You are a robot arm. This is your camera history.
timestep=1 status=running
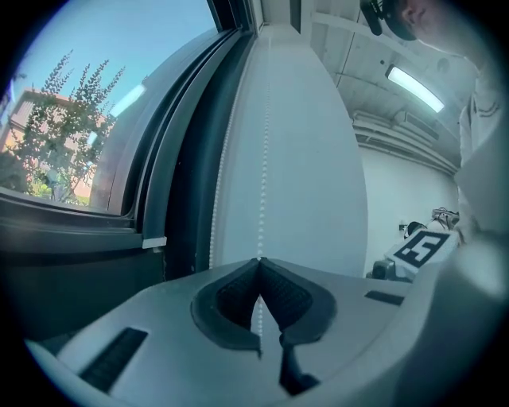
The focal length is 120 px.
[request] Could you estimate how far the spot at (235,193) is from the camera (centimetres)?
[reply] 17.2 cm
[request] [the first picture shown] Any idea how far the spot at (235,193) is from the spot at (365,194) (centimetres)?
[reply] 19.2 cm
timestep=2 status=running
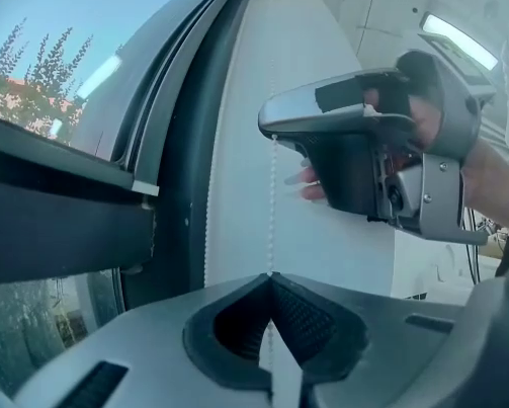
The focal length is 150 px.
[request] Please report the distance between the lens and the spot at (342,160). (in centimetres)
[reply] 11.0 cm
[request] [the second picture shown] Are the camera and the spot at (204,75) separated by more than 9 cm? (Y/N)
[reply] Y
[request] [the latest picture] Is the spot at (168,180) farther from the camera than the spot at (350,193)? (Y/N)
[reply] Y
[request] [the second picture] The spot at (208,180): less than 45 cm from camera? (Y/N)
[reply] Y
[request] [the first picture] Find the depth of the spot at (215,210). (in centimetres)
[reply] 17.2 cm
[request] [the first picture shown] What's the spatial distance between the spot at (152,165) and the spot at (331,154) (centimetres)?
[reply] 23.5 cm
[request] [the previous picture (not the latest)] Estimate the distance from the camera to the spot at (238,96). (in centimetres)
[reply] 20.6 cm
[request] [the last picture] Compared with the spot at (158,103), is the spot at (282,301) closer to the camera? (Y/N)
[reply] Y
